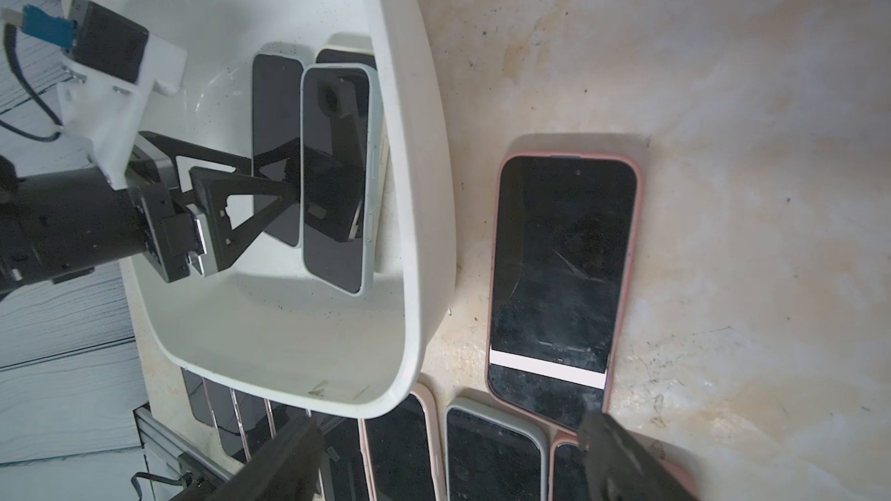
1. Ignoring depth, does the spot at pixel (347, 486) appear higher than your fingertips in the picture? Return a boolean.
False.
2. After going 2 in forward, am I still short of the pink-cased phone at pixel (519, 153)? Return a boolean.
true
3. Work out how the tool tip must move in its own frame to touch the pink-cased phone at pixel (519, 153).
The fingertips will meet the pink-cased phone at pixel (519, 153) after a gripper-frame move of 1.4 in right, 1.5 in up and 4.8 in forward.
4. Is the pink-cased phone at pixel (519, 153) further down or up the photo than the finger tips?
The pink-cased phone at pixel (519, 153) is further up in the photo.
